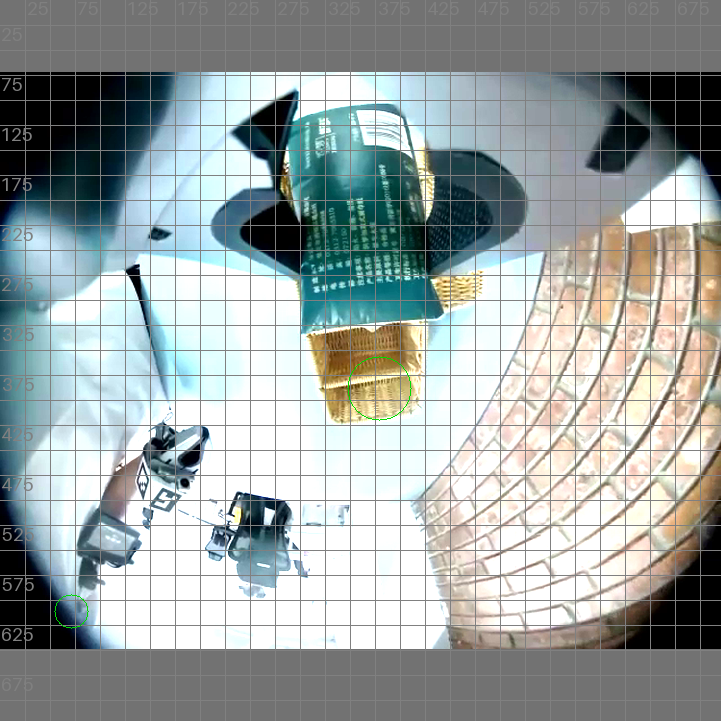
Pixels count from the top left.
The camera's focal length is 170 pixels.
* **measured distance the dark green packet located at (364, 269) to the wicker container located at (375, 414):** 18 cm.
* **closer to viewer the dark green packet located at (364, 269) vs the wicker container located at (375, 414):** The dark green packet.
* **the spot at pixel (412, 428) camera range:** 36 cm.
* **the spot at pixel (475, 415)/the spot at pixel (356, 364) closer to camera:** The spot at pixel (356, 364).
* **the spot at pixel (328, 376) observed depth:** 21 cm.
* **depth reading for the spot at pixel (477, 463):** 35 cm.
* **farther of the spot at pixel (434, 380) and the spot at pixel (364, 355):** The spot at pixel (434, 380).
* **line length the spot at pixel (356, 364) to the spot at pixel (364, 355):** 3 cm.
